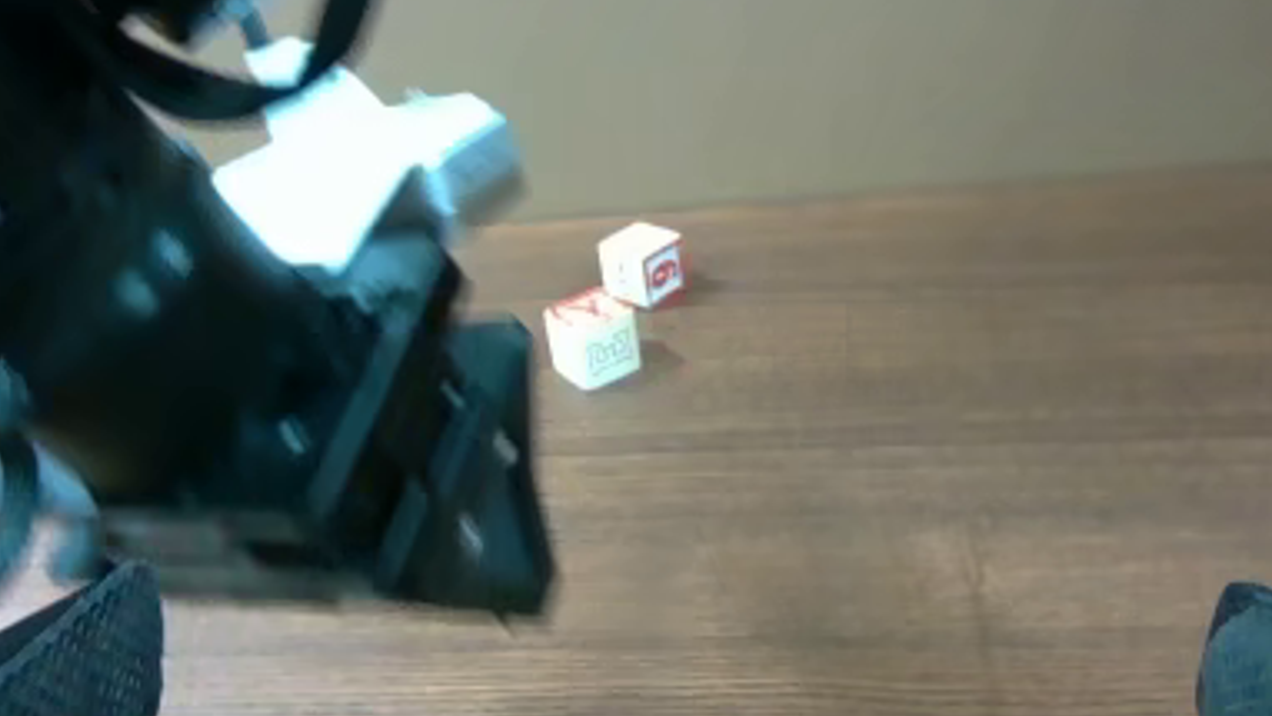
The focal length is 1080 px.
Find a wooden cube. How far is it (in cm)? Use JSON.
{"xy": [594, 338], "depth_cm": 46.4}
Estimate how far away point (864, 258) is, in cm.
55.1
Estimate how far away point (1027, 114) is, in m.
0.61
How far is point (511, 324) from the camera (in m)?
0.24
